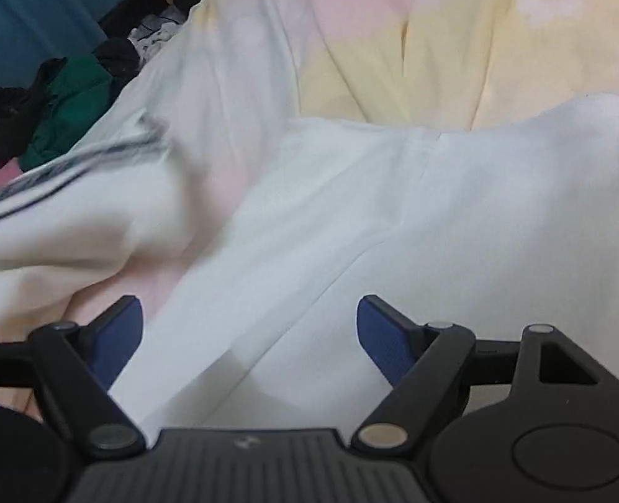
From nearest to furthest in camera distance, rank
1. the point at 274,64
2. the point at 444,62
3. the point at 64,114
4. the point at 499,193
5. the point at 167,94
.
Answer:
the point at 499,193 < the point at 444,62 < the point at 274,64 < the point at 167,94 < the point at 64,114

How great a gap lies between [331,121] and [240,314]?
0.462ft

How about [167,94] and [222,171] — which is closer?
[222,171]

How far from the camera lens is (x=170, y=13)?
132.2 centimetres

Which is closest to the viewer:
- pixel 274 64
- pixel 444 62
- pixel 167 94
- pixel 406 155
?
pixel 406 155

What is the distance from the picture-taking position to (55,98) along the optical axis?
0.990 m

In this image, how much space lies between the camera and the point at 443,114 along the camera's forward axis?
10.60 inches

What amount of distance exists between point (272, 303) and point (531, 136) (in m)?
0.159

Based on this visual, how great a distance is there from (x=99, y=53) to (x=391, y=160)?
40.50 inches

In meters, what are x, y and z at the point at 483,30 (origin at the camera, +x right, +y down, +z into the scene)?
(0.130, -0.152, 0.289)

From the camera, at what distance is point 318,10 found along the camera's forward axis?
1.284 ft

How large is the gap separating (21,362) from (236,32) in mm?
464

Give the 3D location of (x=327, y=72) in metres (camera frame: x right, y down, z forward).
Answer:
(0.016, -0.138, 0.341)

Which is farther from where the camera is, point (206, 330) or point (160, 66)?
point (160, 66)

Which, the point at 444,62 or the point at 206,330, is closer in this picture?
the point at 206,330

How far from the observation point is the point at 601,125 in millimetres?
180

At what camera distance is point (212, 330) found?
0.239 metres

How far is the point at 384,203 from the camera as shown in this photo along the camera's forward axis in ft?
0.796

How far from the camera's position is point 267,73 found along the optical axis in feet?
1.265

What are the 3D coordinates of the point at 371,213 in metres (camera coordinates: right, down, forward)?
(0.033, -0.020, 0.243)

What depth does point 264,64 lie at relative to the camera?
1.302 feet

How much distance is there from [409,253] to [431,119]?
10.4 centimetres

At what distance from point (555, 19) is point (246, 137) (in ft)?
0.839
